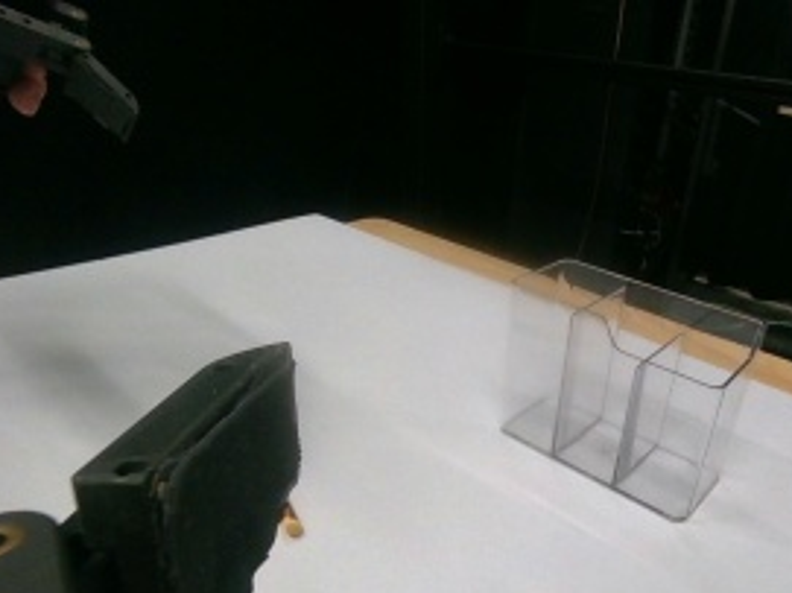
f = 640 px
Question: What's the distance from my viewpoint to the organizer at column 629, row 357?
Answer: 32.6 centimetres

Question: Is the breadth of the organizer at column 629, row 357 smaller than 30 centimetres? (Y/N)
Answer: Y

